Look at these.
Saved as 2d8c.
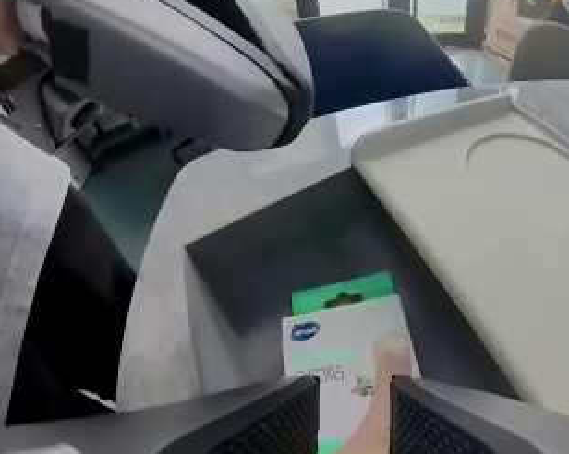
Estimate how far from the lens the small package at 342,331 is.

143 millimetres.

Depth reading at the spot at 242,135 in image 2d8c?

76 millimetres.

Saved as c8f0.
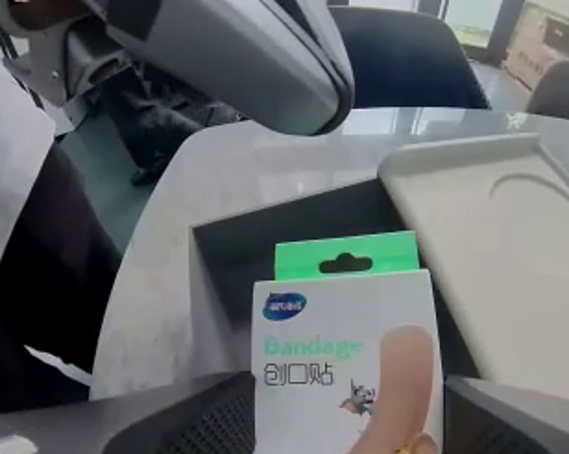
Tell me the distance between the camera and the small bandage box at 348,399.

78 millimetres.

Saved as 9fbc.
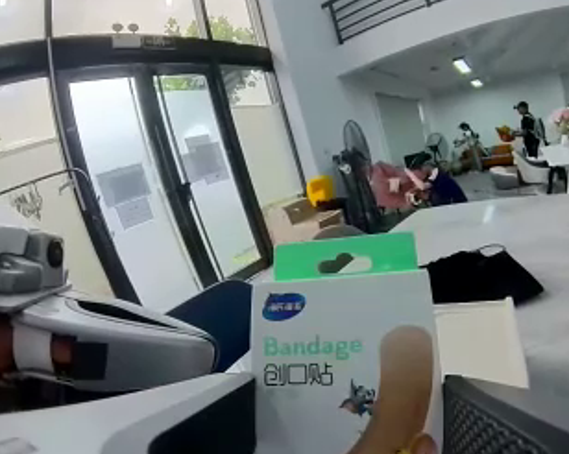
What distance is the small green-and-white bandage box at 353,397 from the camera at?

80 millimetres.

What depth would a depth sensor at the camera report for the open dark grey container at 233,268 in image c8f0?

190 millimetres.

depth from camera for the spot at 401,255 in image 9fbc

102 millimetres.

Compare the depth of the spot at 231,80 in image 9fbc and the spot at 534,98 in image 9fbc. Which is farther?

The spot at 534,98 in image 9fbc.

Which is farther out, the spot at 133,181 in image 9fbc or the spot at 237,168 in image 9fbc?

The spot at 237,168 in image 9fbc.

